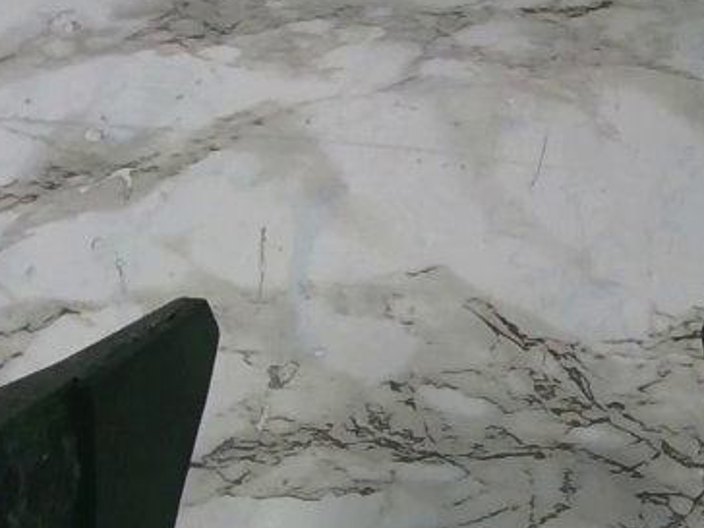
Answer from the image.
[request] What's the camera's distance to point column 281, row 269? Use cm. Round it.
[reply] 24 cm.
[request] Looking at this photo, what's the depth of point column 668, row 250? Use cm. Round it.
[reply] 22 cm.
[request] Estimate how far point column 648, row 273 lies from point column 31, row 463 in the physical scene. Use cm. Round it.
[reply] 16 cm or so.
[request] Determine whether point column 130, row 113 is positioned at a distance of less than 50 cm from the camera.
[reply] Yes
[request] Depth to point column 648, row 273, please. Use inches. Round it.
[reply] Depth: 9 in.
